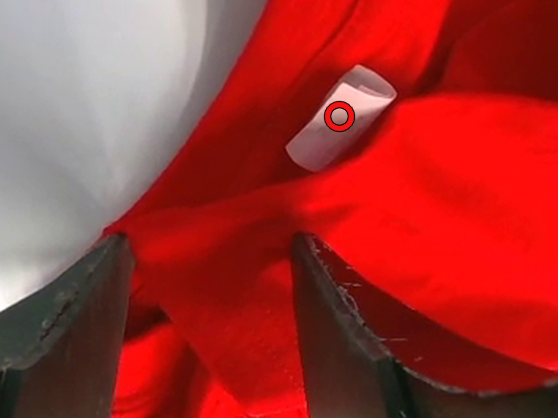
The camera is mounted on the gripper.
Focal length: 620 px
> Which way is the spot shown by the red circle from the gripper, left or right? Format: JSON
{"result": "right"}
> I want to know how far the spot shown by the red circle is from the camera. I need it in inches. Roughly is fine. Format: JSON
{"result_in": 5}
